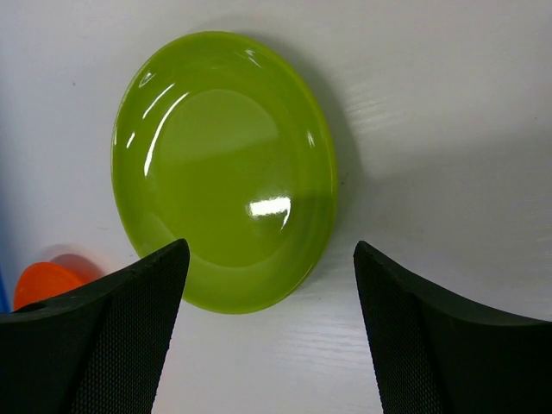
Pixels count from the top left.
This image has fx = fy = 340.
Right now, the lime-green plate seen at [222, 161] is 6.5 cm from the gripper tips.
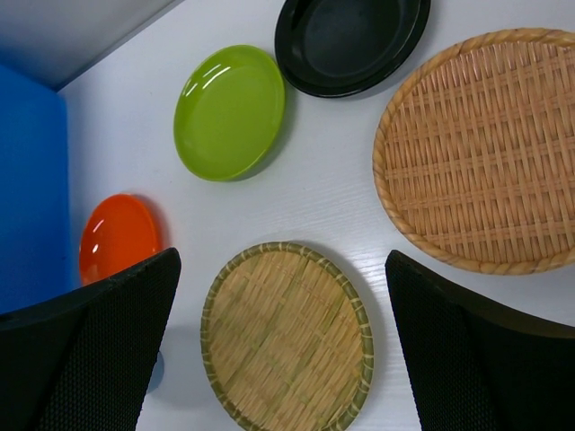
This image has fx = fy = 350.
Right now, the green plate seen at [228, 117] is 28.1 cm from the gripper tips.
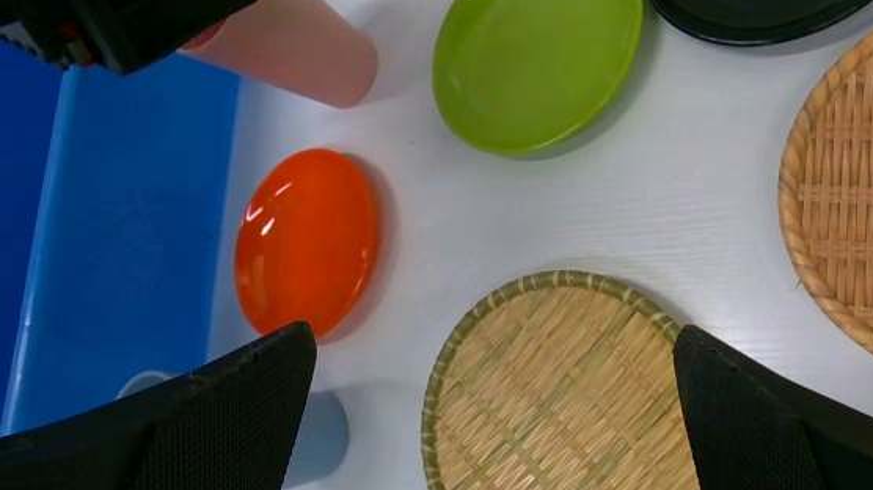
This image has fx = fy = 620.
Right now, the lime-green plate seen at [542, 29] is 30.1 cm from the gripper tips.
